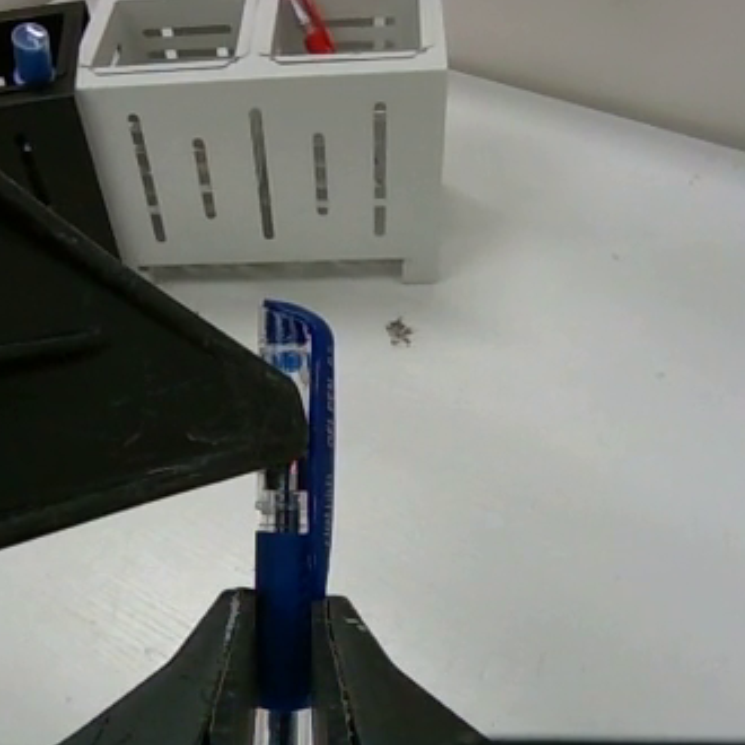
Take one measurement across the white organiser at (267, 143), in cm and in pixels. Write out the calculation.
Real size ≈ 18.0 cm
Edge pixels: (84, 127), (443, 127)
Size in pixels = 443 − 84 = 359 px
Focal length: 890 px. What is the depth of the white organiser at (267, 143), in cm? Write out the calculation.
Distance = focal length × real size ÷ size in pixels = 890 × 18.0 ÷ 359 = 44.6 cm
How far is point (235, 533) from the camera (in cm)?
42.3
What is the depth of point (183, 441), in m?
0.127
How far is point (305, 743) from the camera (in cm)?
14.6
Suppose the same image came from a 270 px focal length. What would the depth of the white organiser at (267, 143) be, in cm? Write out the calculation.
Distance = focal length × real size ÷ size in pixels = 270 × 18.0 ÷ 359 = 13.5 cm
